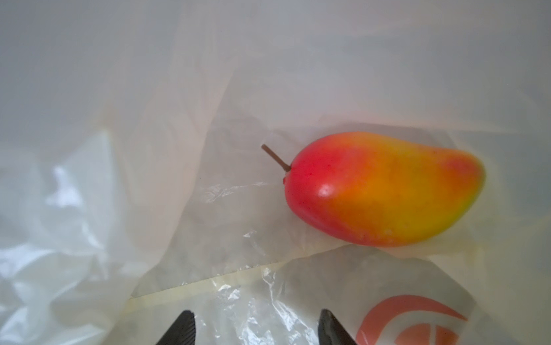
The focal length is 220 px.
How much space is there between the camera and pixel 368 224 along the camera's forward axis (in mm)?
117

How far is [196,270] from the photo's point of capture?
0.146 meters

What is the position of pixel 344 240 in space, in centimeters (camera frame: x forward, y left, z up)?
(13.8, -4.1, -3.9)

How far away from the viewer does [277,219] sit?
147mm

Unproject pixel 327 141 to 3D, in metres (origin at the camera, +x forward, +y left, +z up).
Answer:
(0.136, -0.029, 0.016)

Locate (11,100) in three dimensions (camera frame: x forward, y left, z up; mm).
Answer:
(226, 296, 76)

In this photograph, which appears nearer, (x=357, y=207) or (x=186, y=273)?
(x=357, y=207)

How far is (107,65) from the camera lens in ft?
0.707

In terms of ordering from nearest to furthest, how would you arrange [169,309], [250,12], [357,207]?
[357,207] < [169,309] < [250,12]

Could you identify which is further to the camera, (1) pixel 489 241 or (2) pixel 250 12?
(2) pixel 250 12

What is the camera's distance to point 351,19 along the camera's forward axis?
0.600ft

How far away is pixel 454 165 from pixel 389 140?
1.21 inches

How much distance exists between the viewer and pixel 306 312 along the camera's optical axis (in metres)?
0.131

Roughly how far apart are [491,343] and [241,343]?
13.1cm

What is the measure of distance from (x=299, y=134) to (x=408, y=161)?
0.221 ft

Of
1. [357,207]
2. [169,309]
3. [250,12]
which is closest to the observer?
[357,207]

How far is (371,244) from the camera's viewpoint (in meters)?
0.126

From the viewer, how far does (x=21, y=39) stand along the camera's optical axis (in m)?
0.247

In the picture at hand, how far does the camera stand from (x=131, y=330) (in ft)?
0.462

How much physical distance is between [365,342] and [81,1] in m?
0.402

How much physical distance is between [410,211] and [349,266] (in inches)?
1.77

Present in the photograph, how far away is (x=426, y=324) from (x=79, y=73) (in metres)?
0.346

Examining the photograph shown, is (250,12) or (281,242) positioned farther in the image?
(250,12)
